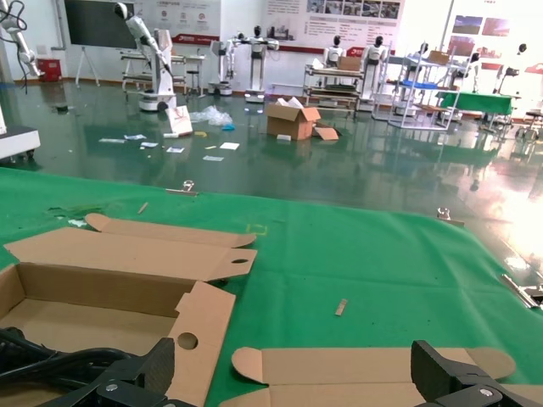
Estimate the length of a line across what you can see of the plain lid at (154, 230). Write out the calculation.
Physical size ≈ 29.4 cm
Opposite edges: (87, 221), (251, 243)
Size in pixels = √((251 − 87)² + (243 − 221)²) = 165 px
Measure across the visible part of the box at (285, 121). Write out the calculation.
Physical size ≈ 54.6 cm
Opposite edges: (267, 120), (312, 124)
Size in pixels = √((312 − 267)² + (124 − 120)²) = 45 px
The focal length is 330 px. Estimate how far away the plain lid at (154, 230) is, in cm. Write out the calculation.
Depth = focal length × physical size ÷ size in pixels = 330 × 29.4 ÷ 165 = 58.8 cm
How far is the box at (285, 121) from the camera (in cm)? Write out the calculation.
Depth = focal length × physical size ÷ size in pixels = 330 × 54.6 ÷ 45 = 400.4 cm
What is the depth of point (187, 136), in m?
3.78
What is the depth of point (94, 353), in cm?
29.6
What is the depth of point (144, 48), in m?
4.20
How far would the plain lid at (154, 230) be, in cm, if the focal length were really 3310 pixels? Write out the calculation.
Depth = focal length × physical size ÷ size in pixels = 3310 × 29.4 ÷ 165 = 589.8 cm
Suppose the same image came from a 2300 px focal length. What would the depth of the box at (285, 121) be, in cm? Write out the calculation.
Depth = focal length × physical size ÷ size in pixels = 2300 × 54.6 ÷ 45 = 2790.7 cm
